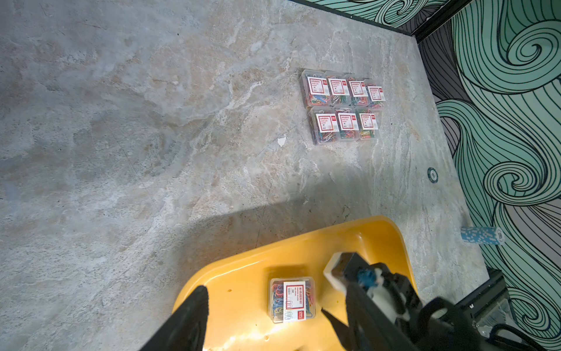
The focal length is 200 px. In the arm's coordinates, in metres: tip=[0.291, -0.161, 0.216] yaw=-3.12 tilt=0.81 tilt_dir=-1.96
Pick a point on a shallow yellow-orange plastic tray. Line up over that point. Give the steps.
Shallow yellow-orange plastic tray: pixel (240, 327)
Spot straight below the gripper: (229, 259)
Gap right in the image ≈ 0.032 m
Gap up in the image ≈ -0.090 m
Image right, in the arm's axes = (cos(yaw), sin(yaw)) = (cos(-3.12), sin(-3.12)) = (-1.000, -0.022)
Image up, in the arm's axes = (-sin(yaw), cos(yaw)) = (0.022, -1.000)
Move = gap right × image right + gap up × image up = 0.032 × (-1.000, -0.022) + (-0.090) × (0.022, -1.000) = (-0.034, 0.089) m
Goal = tip + move = (0.291, -0.161) + (-0.034, 0.089) = (0.257, -0.072) m
Length of the move = √((-0.034)² + 0.089²) = 0.095 m
Lined up before moving (within 0.02 m)? 0.095 ≥ 0.02, so no
